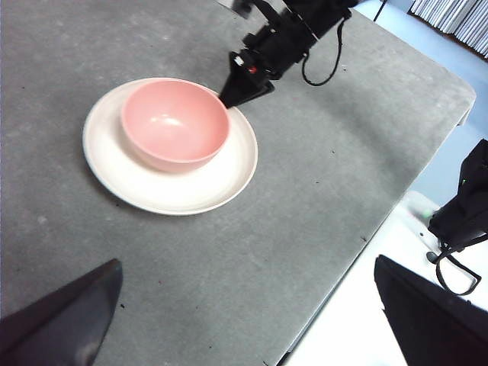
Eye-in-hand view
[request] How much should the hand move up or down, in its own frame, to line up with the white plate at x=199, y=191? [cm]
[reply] Move 9.5 cm down.
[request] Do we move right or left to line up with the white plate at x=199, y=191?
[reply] Left for the white plate at x=199, y=191.
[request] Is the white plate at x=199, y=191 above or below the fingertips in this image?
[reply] In the image, the white plate at x=199, y=191 is above the fingertips.
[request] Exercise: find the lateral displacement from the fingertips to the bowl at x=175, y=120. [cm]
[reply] 10.6 cm left or so.
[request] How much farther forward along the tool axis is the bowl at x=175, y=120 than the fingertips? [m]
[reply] Approx. 0.386 m.
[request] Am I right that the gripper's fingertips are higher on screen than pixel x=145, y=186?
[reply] No.
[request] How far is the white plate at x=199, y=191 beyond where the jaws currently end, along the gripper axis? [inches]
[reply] The white plate at x=199, y=191: 12.3 in.
